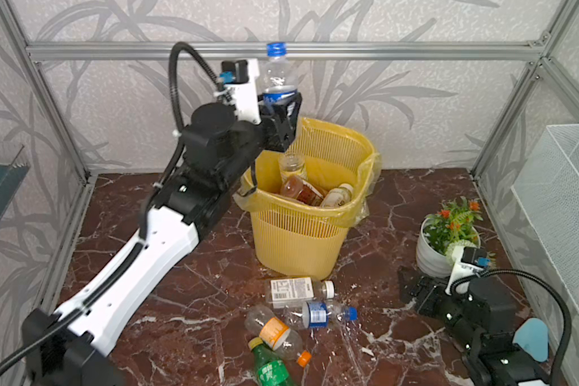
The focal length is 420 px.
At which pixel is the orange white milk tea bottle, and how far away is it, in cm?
(338, 197), 93.1 cm
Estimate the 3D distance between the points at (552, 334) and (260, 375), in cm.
69.2
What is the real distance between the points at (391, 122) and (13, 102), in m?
0.95
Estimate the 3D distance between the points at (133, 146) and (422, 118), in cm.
81.7
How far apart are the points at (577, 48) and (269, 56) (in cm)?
71.8
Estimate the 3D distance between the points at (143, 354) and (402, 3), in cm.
94.1
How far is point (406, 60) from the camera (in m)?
1.02
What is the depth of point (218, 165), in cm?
55.2
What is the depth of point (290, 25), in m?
0.94
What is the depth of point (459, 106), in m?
1.11
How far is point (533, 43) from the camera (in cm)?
94.7
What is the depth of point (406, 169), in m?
1.25
